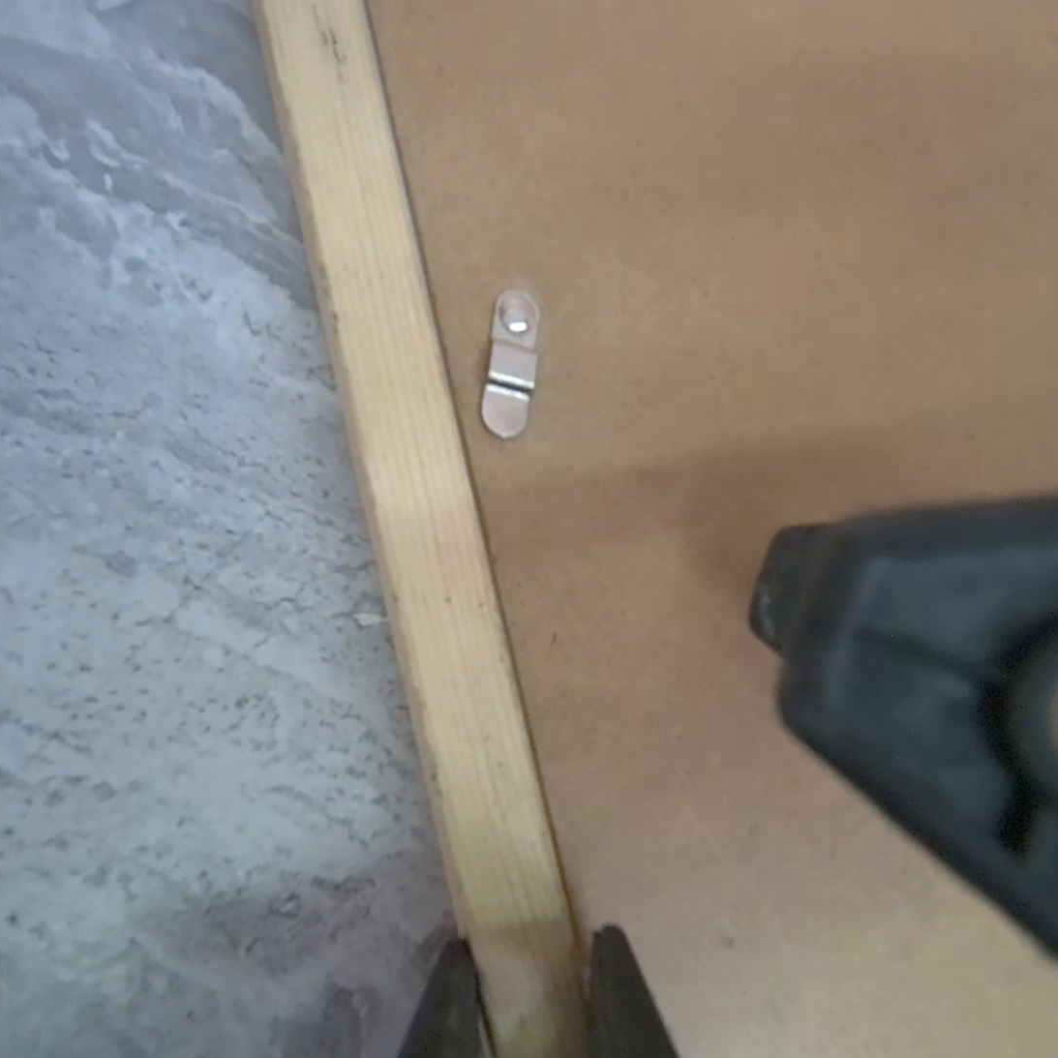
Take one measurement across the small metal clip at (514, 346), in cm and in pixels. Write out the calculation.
Real span ≈ 2.4 cm
Edges: (502, 438), (522, 289)
Span in pixels = √((522 − 502)² + (438 − 289)²) = 150 px
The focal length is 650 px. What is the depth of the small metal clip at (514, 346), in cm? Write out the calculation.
Distance = focal length × real span / span in pixels = 650 × 2.4 / 150 = 10.4 cm
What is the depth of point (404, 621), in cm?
9.1
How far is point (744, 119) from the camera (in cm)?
12.5
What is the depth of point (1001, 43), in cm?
14.5
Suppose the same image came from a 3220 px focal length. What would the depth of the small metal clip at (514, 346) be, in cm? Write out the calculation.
Distance = focal length × real span / span in pixels = 3220 × 2.4 / 150 = 51.5 cm
